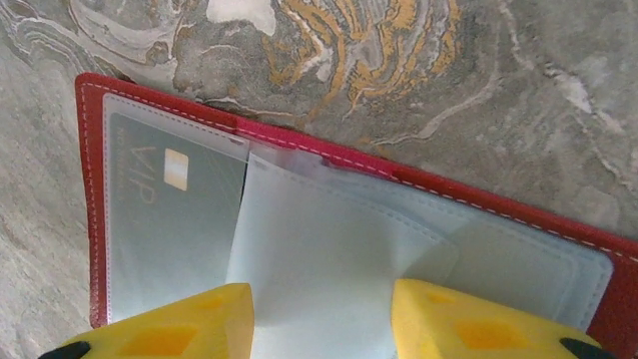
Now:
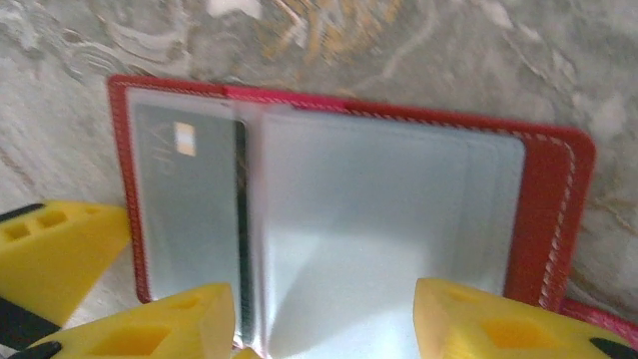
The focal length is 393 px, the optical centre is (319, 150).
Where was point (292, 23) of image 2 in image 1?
[314, 50]
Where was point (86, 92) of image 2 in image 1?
[35, 78]
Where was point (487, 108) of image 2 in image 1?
[539, 194]
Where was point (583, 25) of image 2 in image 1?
out of view
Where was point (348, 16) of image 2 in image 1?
[386, 56]
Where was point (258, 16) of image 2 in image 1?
[272, 33]
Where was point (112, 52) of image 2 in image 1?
[73, 37]
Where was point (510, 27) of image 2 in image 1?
[587, 111]
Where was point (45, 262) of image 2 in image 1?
out of view
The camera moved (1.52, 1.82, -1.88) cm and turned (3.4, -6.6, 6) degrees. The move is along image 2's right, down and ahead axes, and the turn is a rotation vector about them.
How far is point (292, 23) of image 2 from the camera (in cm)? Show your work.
Same point in image 1: (314, 50)
Lens distortion: small
Corrected for the turn = (314, 50) rotated by (-3.4, 6.6, -6) degrees = (350, 73)
Disparity in x = 350 - 292 = 58 px
Pixels from centre = 350 - 319 = 31 px
Depth = (focal length * move right - pixels from centre * move ahead) / disparity = (393 * 1.52 - 31 * (-1.88)) / 58 = (597.36 - (-58.28)) / 58 = 655.64 / 58 = 11.3 cm
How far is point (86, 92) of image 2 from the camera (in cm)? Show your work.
Same point in image 1: (35, 78)
Lens distortion: small
Corrected for the turn = (35, 78) rotated by (-3.4, 6.6, -6) degrees = (96, 131)
Disparity in y = 131 - 92 = 39 px
Pixels from centre = 131 - 150 = -19 px
Depth = (focal length * move down - pixels from centre * move ahead) / disparity = (393 * 1.82 - (-19) * (-1.88)) / 39 = (715.26 - 35.72) / 39 = 679.54 / 39 = 17.4 cm
